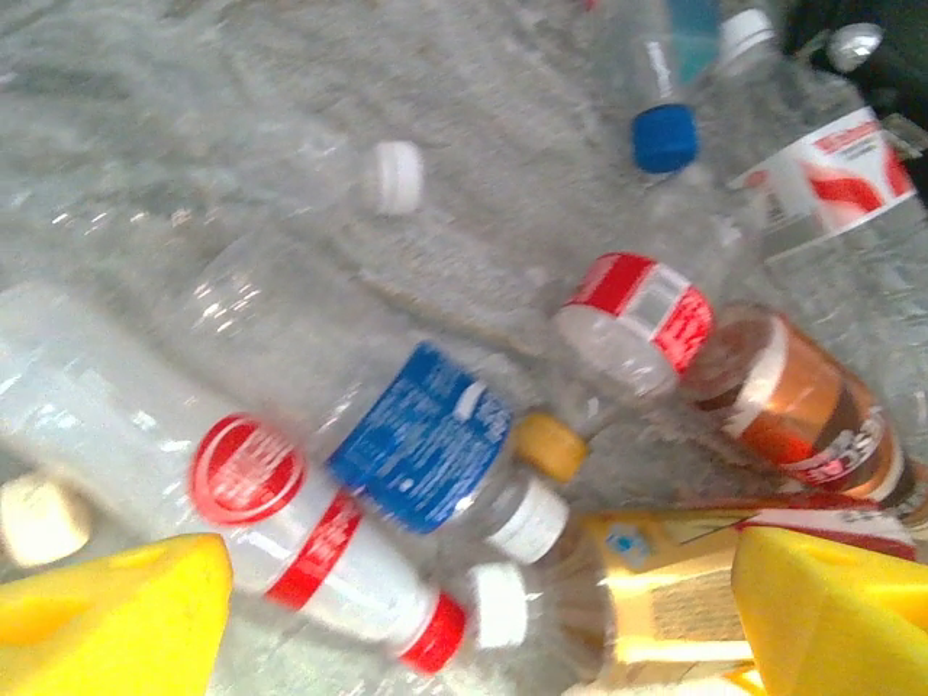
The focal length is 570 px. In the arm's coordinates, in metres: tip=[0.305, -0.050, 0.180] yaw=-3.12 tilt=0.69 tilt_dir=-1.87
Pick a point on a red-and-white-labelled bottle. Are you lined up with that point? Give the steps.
Red-and-white-labelled bottle: pixel (290, 538)
Spot straight below the gripper: (399, 510)
Error right in the image ~ -0.037 m
Error up in the image ~ -0.010 m
Image right, in the arm's axes = (cos(yaw), sin(yaw)) = (cos(-3.12), sin(-3.12)) = (-1.000, -0.022)
Image up, in the arm's axes = (-sin(yaw), cos(yaw)) = (0.022, -1.000)
Move = error right * image right + error up * image up = -0.037 * (-1.000, -0.022) + (-0.010) * (0.022, -1.000) = (0.037, 0.011) m
Goal = tip + move = (0.305, -0.050) + (0.037, 0.011) = (0.342, -0.039) m
Length of the move = sqrt(0.037**2 + 0.011**2) = 0.039 m
Lined up (within 0.02 m)? 0.039 >= 0.02, so no
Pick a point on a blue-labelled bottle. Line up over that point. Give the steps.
Blue-labelled bottle: pixel (419, 457)
Spot straight below the gripper: (399, 510)
Error right in the image ~ 0.005 m
Error up in the image ~ 0.018 m
Image right, in the arm's axes = (cos(yaw), sin(yaw)) = (cos(-3.12), sin(-3.12)) = (-1.000, -0.022)
Image up, in the arm's axes = (-sin(yaw), cos(yaw)) = (0.022, -1.000)
Move = error right * image right + error up * image up = 0.005 * (-1.000, -0.022) + 0.018 * (0.022, -1.000) = (-0.005, -0.018) m
Goal = tip + move = (0.305, -0.050) + (-0.005, -0.018) = (0.300, -0.068) m
Length of the move = sqrt((-0.005)**2 + (-0.018)**2) = 0.019 m
Lined up to begin with (within 0.02 m)? 0.019 < 0.02, so yes
